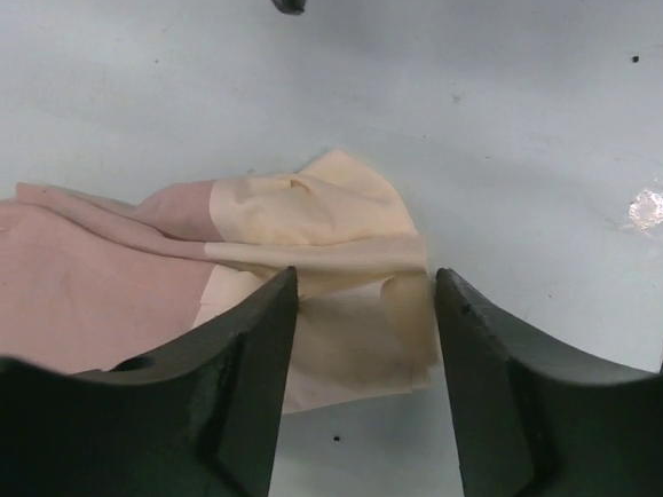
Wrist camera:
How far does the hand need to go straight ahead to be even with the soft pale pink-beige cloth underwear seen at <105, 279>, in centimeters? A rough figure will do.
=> 1 cm from the fingertips.
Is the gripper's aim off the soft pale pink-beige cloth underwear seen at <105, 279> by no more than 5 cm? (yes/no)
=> No
